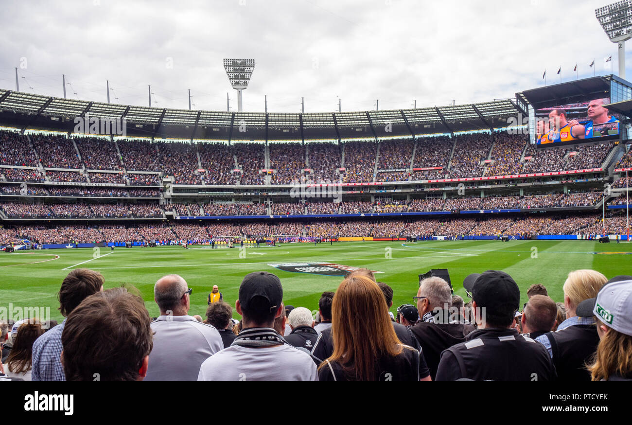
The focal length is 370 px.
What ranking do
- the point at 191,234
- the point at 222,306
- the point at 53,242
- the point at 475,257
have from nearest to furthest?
1. the point at 222,306
2. the point at 475,257
3. the point at 53,242
4. the point at 191,234

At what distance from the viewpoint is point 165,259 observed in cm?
3531

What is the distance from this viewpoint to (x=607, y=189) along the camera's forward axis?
58.6m

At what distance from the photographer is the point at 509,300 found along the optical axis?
10.8 feet

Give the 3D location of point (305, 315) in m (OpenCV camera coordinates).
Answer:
(-0.17, 1.65, 5.87)

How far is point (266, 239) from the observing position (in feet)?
226

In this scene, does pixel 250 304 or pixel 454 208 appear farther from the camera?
pixel 454 208

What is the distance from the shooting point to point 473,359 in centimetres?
315

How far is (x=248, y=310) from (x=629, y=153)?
76177 mm

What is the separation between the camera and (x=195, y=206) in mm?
79062

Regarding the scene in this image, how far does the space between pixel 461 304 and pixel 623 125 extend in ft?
253

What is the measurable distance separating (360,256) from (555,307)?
32.0 meters

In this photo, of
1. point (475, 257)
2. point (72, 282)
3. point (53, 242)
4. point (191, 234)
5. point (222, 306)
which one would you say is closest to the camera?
point (72, 282)

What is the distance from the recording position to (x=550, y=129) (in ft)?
223

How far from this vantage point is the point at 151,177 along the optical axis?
7738 cm

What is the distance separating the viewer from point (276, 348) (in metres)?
2.86

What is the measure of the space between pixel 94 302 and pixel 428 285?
14.0ft

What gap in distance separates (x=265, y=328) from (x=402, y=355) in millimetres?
1155

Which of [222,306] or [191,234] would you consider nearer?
[222,306]

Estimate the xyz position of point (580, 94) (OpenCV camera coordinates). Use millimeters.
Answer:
(46312, -20664, 64625)

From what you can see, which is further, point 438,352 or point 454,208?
point 454,208

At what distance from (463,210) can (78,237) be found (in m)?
68.5
